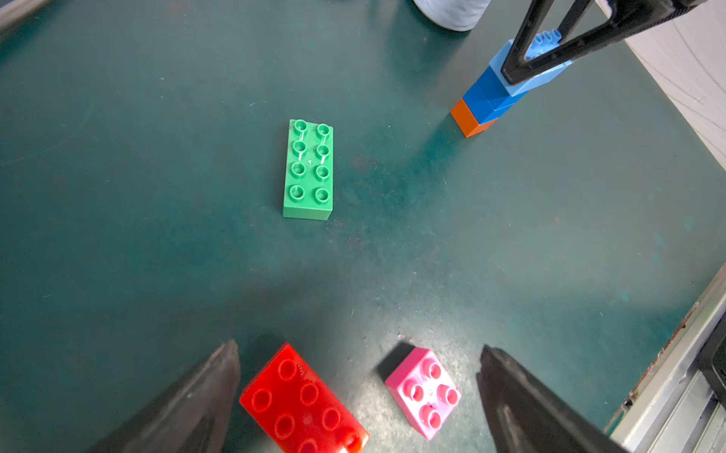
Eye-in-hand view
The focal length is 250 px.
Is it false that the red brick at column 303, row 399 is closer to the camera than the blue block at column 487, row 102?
No
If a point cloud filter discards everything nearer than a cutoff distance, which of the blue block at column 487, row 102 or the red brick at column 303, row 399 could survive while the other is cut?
The blue block
